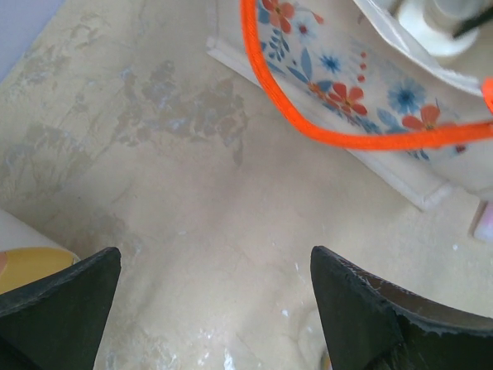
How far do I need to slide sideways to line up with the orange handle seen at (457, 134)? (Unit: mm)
Right: 150mm.
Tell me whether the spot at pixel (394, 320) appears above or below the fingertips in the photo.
Below.
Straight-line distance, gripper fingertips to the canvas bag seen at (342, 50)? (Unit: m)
About 0.217m.
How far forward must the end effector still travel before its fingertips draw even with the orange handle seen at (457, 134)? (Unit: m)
About 0.084m.
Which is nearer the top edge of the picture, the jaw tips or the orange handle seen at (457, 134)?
The orange handle seen at (457, 134).
